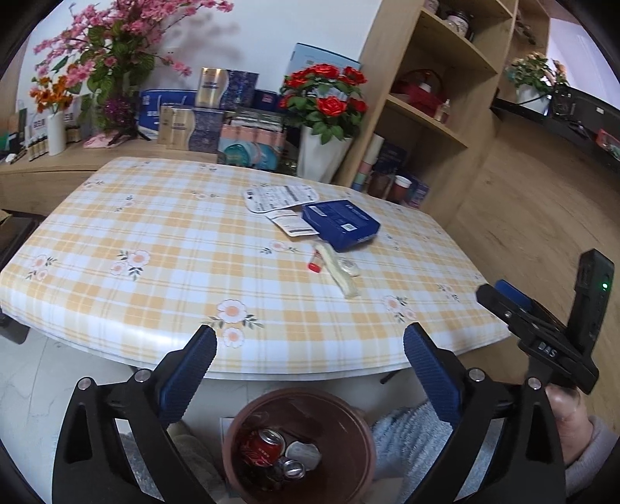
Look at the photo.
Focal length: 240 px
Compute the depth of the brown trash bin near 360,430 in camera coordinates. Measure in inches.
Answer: Depth: 13.7 inches.
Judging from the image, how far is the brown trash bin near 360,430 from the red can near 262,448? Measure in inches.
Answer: I'd say 9.7 inches.
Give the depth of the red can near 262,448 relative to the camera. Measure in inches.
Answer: Approximately 16.3 inches.
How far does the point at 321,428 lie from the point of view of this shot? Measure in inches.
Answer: That's 17.6 inches.
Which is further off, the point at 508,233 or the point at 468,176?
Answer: The point at 468,176, by depth.
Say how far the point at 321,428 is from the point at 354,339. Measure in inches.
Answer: About 12.2 inches apart.
